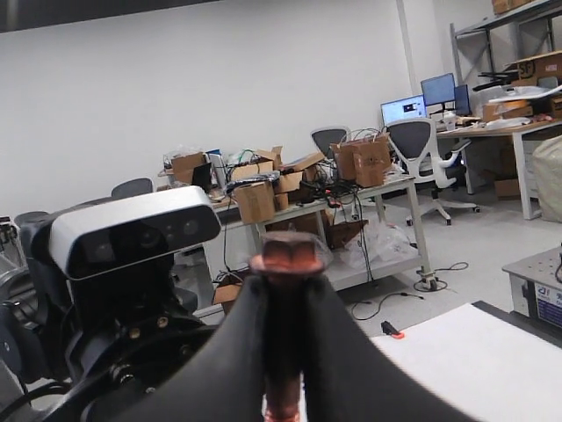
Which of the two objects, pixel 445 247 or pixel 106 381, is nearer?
pixel 106 381

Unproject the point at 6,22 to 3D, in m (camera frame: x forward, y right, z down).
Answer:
(3.368, -2.169, -1.320)

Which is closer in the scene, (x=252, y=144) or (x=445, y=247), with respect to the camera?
(x=445, y=247)

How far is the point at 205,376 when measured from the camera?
72mm

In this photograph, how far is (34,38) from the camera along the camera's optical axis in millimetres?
3441

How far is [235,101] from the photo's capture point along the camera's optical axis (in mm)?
3929

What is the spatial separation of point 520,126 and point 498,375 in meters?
3.136

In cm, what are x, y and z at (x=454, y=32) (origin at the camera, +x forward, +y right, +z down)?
(450.7, 176.3, -165.1)

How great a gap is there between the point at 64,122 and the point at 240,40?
64.92 inches

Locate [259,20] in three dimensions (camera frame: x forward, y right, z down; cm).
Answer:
(395.8, -23.2, -156.8)

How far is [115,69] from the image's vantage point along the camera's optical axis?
361.2cm

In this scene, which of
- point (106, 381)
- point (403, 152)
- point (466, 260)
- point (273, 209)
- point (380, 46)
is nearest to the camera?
point (106, 381)

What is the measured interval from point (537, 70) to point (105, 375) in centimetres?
434.1

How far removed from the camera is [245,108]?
12.992 feet

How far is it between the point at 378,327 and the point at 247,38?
2.817 meters

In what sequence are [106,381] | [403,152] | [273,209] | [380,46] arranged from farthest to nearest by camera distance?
[380,46] → [403,152] → [273,209] → [106,381]

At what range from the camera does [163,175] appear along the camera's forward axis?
374.2cm

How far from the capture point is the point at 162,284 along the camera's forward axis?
0.710ft

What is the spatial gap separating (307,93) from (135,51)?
5.165ft

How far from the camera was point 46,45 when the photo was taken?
3465 millimetres

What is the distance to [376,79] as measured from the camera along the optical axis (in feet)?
14.286

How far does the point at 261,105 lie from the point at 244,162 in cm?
112.6

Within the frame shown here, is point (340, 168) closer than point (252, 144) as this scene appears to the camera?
Yes
